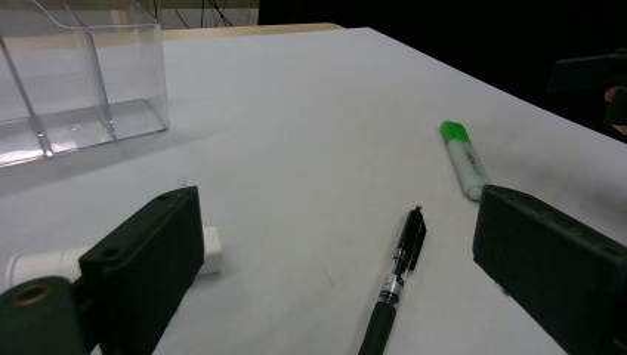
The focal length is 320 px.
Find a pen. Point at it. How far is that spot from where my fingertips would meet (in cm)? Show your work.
Where the fingertips would meet: at (340, 199), depth ~ 11.4 cm
Pen: at (470, 172), depth ~ 28.4 cm
Ahead = object depth - fingertip depth = 28.4 - 11.4 = 17.0 cm
Right of the fingertips ~ 13.1 cm
Down from the fingertips ~ -1.2 cm
Total distance = sqrt(ahead**2 + right**2 + down**2) = sqrt(17.0**2 + 13.1**2 + (-1.2)**2) = 21.5 cm
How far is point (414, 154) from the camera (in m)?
0.317
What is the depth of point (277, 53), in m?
0.451
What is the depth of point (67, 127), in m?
0.219
